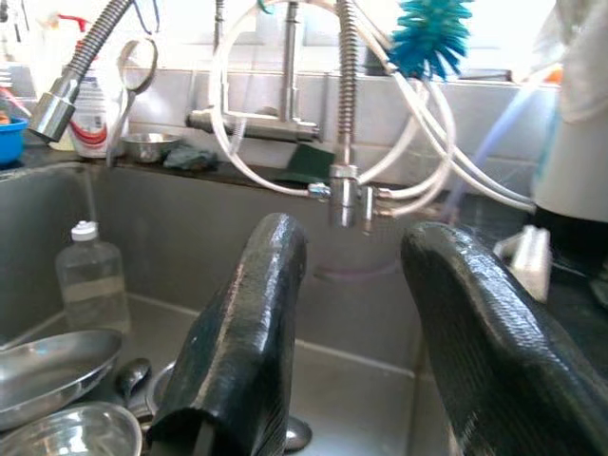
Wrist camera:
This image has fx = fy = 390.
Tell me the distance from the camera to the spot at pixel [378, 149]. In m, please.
about 0.463 m
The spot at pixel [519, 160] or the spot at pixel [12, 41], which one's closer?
the spot at pixel [519, 160]
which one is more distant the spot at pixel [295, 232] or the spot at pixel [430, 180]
the spot at pixel [430, 180]
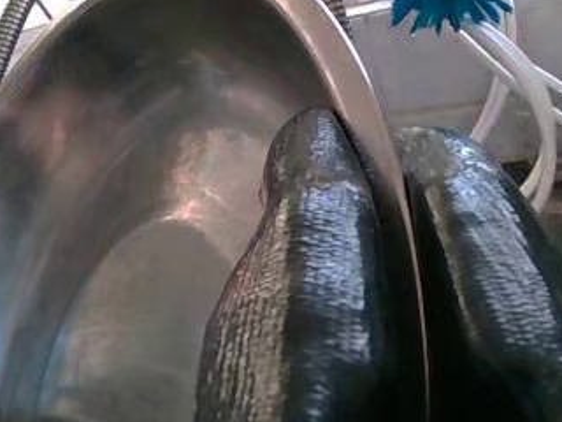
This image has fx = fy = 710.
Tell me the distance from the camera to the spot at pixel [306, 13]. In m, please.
about 0.110 m
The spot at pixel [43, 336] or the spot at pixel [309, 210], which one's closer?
the spot at pixel [309, 210]
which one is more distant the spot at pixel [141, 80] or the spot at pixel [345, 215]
the spot at pixel [141, 80]
